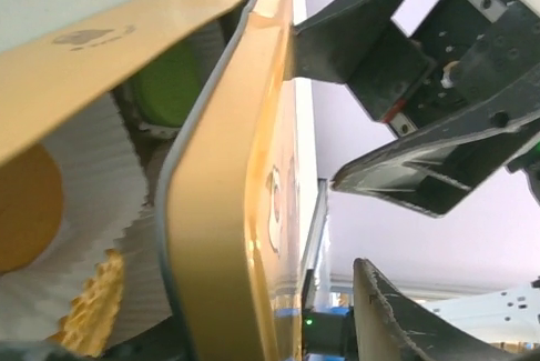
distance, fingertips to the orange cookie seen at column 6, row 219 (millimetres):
89
